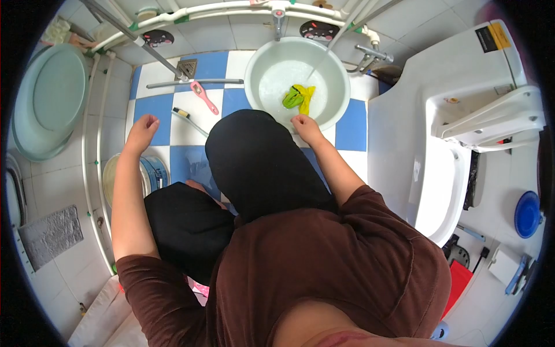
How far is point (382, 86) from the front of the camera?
72.8cm

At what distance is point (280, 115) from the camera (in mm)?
724

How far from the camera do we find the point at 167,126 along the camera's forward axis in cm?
67.3

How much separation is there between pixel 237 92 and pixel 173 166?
431 millimetres

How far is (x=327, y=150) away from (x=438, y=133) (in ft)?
1.109

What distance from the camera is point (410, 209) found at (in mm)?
464

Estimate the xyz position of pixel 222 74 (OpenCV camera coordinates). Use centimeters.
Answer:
(-24.9, -42.8, 67.5)

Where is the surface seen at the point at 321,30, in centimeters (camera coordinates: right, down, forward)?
(15.5, -50.8, 48.0)

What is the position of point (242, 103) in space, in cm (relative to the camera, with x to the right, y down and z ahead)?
(-14.8, -27.8, 68.9)

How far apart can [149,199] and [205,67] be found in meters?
0.634

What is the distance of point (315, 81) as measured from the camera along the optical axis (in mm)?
694

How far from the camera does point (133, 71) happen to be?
58.6 cm

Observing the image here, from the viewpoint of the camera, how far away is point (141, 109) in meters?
0.641

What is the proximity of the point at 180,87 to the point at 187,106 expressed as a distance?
102mm

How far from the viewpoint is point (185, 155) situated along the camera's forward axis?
0.715 m

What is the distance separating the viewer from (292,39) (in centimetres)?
55.2

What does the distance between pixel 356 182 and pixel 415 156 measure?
26.2cm

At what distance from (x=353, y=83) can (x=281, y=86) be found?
0.352 metres
